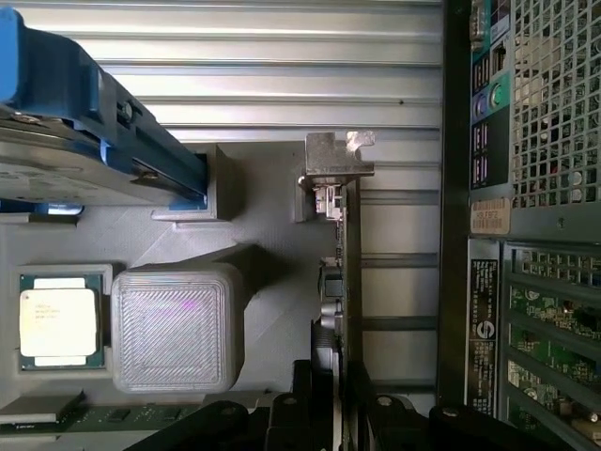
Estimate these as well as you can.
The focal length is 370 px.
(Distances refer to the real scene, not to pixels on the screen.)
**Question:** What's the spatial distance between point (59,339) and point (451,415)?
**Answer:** 20.3 cm

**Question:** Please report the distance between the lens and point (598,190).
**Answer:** 12.0 cm

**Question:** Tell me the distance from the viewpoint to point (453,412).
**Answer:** 9.5 cm

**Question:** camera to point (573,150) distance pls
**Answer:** 13.2 cm

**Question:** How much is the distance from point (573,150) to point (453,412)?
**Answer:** 10.3 cm

